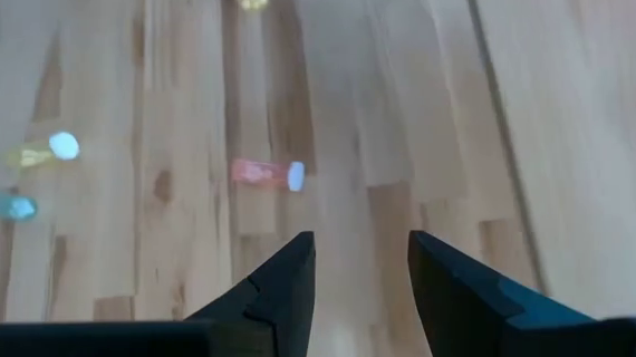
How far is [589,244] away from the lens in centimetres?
29.6

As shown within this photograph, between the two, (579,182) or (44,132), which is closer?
(579,182)

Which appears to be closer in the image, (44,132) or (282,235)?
(282,235)

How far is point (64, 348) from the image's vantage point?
3.6cm

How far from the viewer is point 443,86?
1.140 feet

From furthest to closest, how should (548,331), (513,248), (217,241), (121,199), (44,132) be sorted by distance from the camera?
1. (44,132)
2. (121,199)
3. (217,241)
4. (513,248)
5. (548,331)

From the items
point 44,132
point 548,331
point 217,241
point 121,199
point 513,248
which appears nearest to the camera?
point 548,331

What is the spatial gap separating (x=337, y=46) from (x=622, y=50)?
274mm

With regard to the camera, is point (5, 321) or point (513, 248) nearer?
point (513, 248)

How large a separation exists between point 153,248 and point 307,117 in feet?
0.630

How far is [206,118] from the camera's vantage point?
0.371 meters

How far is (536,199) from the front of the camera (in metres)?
0.311

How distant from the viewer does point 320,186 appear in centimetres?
33.9

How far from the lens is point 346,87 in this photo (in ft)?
1.182

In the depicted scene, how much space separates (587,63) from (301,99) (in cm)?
27.7

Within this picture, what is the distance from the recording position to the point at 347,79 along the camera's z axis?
36.2cm

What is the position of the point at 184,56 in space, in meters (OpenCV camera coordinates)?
(-0.142, -0.131, 0.393)

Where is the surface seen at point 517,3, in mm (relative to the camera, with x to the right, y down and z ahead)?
(202, -177, 358)

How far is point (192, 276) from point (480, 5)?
0.389m

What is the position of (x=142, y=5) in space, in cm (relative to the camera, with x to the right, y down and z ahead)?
(-19.9, -19.6, 41.7)

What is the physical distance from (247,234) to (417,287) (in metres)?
0.260

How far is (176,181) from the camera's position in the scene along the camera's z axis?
1.177ft

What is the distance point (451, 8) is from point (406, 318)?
1.007 ft
